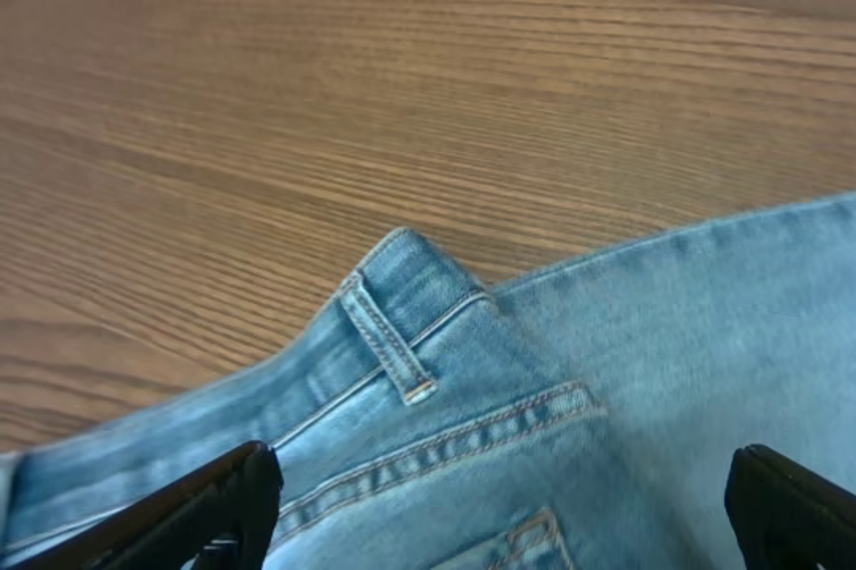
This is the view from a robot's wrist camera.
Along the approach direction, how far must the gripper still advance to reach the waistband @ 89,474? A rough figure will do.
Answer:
About 3 in.
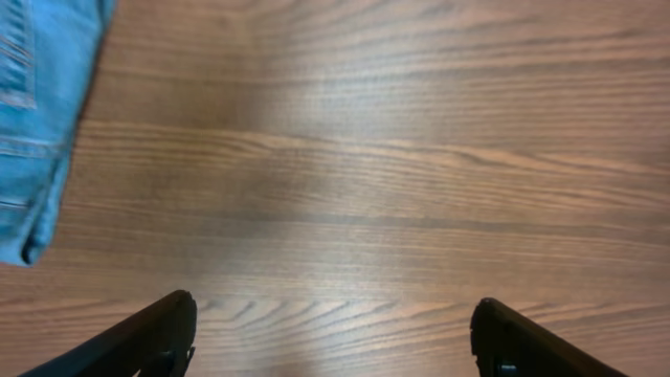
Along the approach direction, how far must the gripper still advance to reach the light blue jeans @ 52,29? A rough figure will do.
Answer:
About 7 in.
